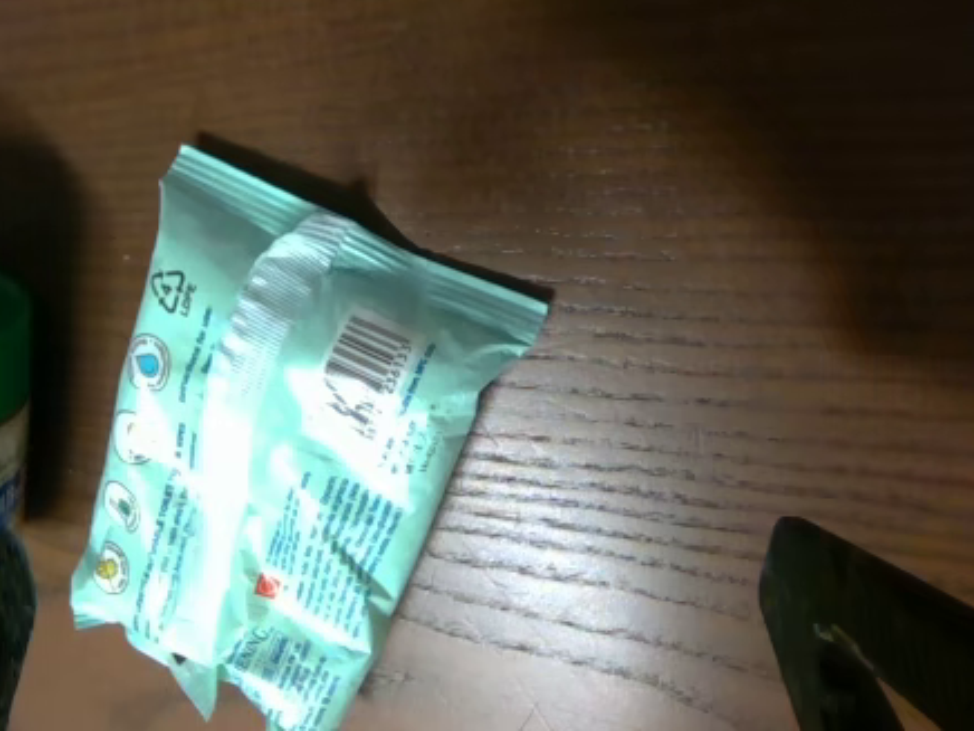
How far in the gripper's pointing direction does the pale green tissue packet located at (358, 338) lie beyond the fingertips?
approx. 0.054 m
